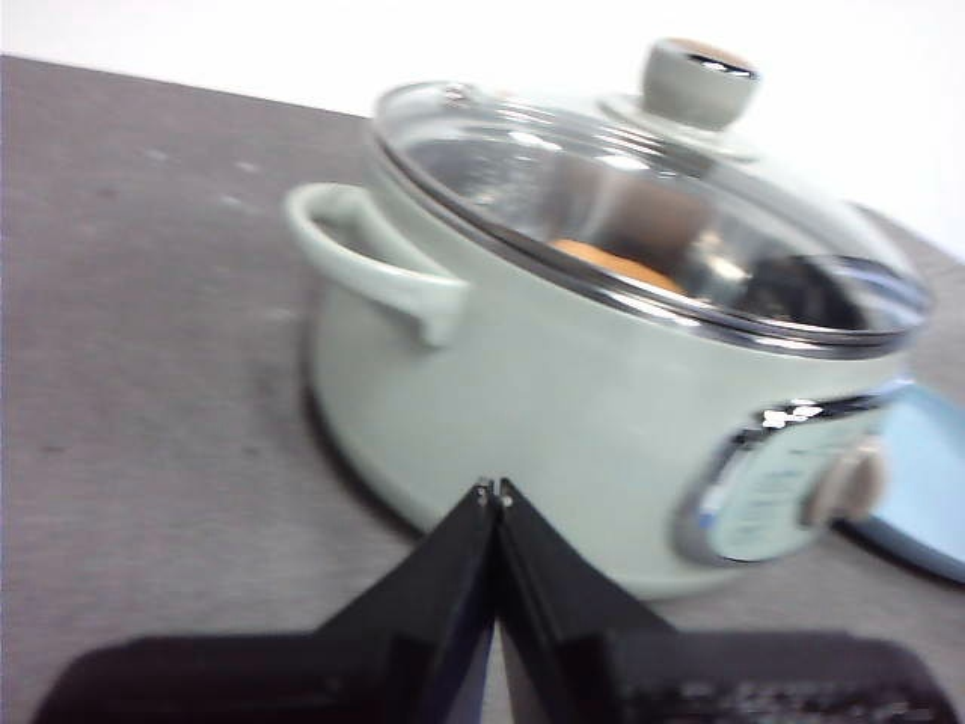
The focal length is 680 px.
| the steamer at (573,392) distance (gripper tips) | 0.087 m. |
